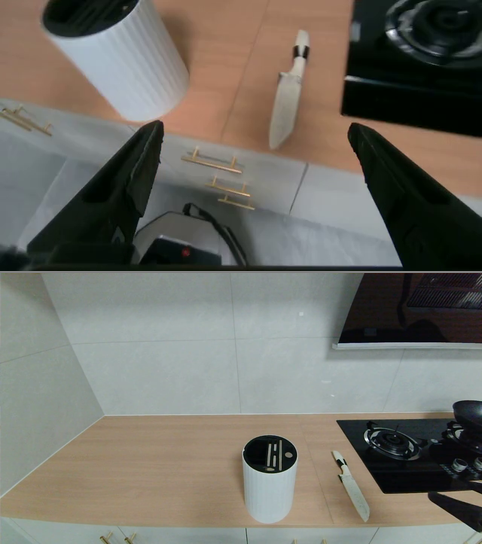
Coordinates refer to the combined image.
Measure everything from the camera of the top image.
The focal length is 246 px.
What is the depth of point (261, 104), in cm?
42.3
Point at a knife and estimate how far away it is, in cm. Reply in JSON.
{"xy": [287, 98], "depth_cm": 41.0}
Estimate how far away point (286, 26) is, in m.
0.495
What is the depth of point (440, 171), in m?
0.351
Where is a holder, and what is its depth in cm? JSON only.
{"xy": [123, 56], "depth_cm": 33.3}
